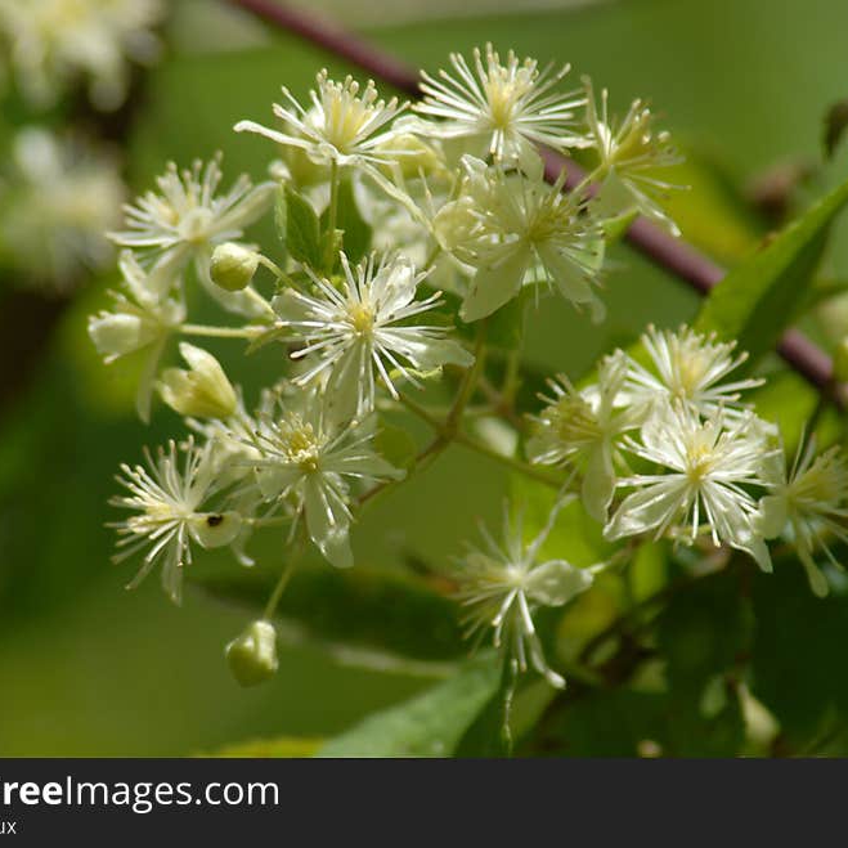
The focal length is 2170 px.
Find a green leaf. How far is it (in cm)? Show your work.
Location: (355, 609)
Opposite edges: (198, 578), (458, 629)
Size in the image = √((458 − 198)² + (629 − 578)²) = 265 px
Real size ≈ 3.5 cm
Depth = focal length × real size ÷ size in the image = 2170 × 3.5 ÷ 265 = 28.7 cm
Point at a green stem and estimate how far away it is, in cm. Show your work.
Location: (469, 381)
Opposite edges: (448, 436), (487, 319)
Size in the image = √((487 − 448)² + (436 − 319)²) = 123 px
Real size ≈ 1.4 cm
Depth = focal length × real size ÷ size in the image = 2170 × 1.4 ÷ 123 = 24.7 cm
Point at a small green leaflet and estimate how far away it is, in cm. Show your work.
Location: (425, 717)
Opposite edges: (317, 755), (499, 681)
Size in the image = √((499 − 317)² + (755 − 681)²) = 196 px
Real size ≈ 2.4 cm
Depth = focal length × real size ÷ size in the image = 2170 × 2.4 ÷ 196 = 26.6 cm
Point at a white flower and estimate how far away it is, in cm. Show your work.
Location: (366, 331)
Opposite edges: (281, 326), (448, 331)
Size in the image = √((448 − 281)² + (331 − 326)²) = 167 px
Real size ≈ 1.8 cm
Depth = focal length × real size ÷ size in the image = 2170 × 1.8 ÷ 167 = 23.4 cm
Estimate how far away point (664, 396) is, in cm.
24.1
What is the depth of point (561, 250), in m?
0.237
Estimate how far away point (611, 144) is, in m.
0.244
